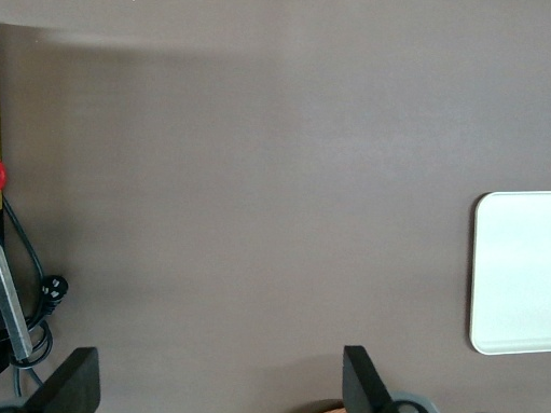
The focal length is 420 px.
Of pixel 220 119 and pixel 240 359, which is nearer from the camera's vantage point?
pixel 220 119

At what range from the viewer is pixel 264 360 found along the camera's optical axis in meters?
0.625

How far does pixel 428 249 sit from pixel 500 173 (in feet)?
0.523

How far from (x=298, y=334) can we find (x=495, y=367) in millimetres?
328

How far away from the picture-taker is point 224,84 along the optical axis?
57.2cm

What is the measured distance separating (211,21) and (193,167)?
7.85 inches

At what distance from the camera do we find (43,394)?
10.5 cm

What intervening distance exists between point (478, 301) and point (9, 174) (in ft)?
2.302

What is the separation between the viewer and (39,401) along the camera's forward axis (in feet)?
0.336

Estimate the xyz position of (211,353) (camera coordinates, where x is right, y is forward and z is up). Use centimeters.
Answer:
(-9.4, 61.3, -21.5)

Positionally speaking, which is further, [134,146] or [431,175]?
[431,175]

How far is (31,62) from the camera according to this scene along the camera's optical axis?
0.537 m

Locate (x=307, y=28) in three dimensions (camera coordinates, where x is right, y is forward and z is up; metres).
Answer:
(0.044, 0.576, 0.246)

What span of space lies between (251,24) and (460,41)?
30.4cm

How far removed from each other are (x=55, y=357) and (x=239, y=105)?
1.459 ft

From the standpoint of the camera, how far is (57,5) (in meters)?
0.534

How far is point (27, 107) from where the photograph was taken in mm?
541

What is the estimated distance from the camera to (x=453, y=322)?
656 mm

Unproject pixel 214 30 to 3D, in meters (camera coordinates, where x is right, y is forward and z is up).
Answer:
(-0.084, 0.562, 0.238)

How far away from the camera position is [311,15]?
0.575m
